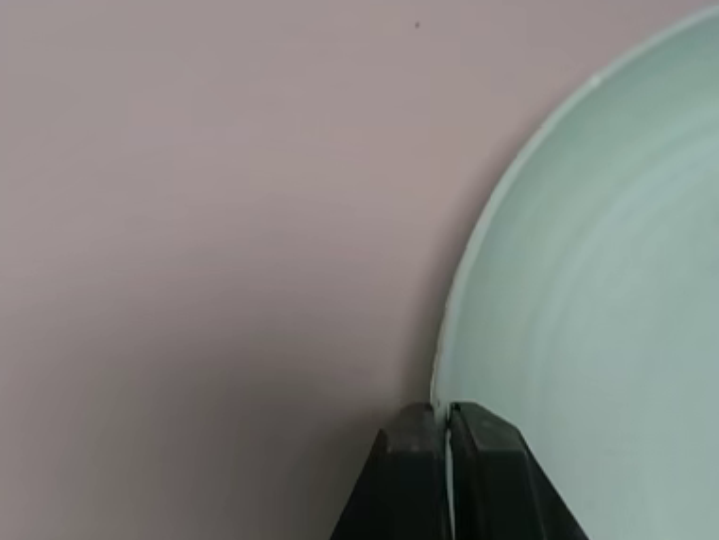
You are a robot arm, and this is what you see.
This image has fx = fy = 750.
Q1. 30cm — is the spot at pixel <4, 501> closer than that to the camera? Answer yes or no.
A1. Yes

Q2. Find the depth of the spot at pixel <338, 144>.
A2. Looks like 16.7cm.

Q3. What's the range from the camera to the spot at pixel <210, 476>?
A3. I'd estimate 13.3cm.

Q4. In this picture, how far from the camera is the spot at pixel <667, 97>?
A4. The spot at pixel <667, 97> sits about 15.1cm away.

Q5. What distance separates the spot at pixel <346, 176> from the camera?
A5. It's about 16.4cm away.

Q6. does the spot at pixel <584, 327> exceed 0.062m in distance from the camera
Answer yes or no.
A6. Yes

